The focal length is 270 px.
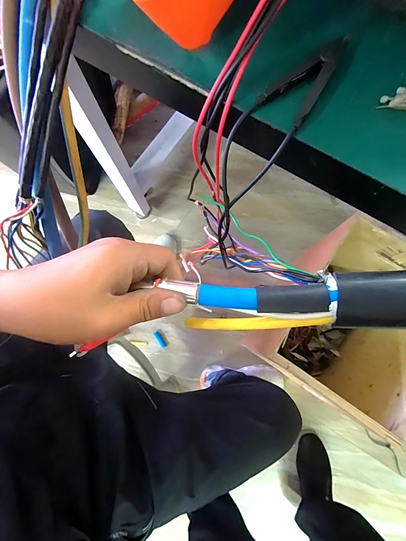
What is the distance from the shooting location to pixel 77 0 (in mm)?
213

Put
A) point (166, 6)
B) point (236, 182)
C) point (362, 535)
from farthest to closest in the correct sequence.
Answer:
1. point (236, 182)
2. point (362, 535)
3. point (166, 6)

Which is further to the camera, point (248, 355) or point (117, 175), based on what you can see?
point (248, 355)

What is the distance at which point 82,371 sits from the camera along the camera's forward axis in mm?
401

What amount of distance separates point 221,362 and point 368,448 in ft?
1.854

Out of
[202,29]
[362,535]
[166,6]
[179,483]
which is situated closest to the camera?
[166,6]

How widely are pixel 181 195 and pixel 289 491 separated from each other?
3.606 ft

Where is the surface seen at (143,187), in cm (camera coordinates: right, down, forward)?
(-20.1, -28.1, 90.3)

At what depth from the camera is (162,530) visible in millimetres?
893

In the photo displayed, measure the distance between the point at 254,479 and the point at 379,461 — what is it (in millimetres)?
426

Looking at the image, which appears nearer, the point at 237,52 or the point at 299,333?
the point at 237,52

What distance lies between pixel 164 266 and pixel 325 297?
115mm

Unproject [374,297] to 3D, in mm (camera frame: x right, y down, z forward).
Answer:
(109, 17, 170)

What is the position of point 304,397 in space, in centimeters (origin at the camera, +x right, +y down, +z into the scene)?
(35.0, 43.6, 91.7)

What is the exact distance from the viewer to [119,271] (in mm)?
174

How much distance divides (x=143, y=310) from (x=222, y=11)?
8.57 inches

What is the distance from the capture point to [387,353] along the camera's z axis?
65.0cm

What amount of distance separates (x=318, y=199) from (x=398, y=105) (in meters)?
0.951

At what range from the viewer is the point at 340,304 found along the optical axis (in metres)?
0.177

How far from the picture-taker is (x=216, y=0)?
0.584 ft

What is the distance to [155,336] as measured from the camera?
38.26 inches

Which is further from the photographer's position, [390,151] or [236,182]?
[236,182]

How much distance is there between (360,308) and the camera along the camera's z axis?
0.570 feet
